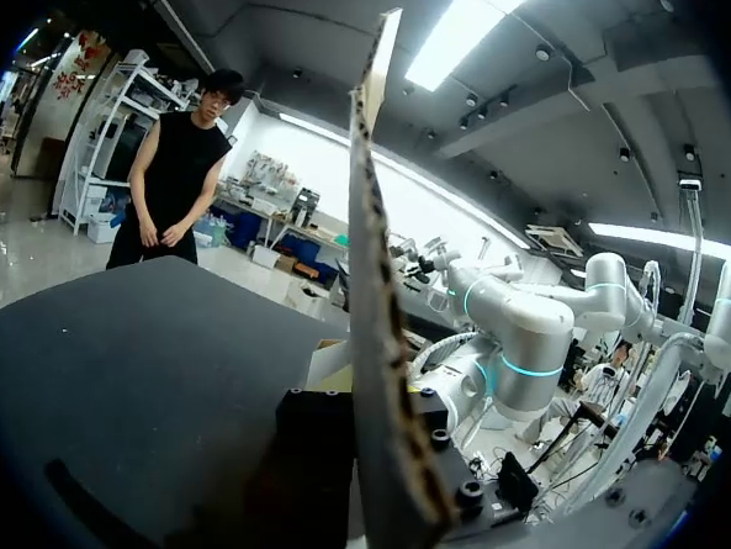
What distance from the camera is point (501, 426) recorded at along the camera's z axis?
1845mm

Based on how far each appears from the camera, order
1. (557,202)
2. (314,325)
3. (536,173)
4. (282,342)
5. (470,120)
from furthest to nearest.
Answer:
(557,202) → (536,173) → (470,120) → (314,325) → (282,342)

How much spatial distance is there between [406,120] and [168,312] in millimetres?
4821

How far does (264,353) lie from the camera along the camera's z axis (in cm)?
42.9

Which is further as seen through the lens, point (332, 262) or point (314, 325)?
point (332, 262)

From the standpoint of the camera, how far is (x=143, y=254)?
0.866m

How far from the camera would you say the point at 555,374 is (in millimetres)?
267

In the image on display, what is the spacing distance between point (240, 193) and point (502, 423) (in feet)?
15.840

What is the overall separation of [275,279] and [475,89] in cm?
369.8

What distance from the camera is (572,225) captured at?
3809 millimetres

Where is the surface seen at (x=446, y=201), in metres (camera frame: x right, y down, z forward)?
(1.685, -1.502, 5.058)

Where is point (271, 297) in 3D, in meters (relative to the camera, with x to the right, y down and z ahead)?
(-1.064, 0.268, 2.821)

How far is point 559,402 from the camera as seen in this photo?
1.711 metres

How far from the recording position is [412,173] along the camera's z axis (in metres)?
4.729

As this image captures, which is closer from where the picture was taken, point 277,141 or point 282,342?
point 282,342

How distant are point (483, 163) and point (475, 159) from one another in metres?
0.182

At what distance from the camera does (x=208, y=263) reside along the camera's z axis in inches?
110.04

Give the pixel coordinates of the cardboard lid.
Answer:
(374, 291)
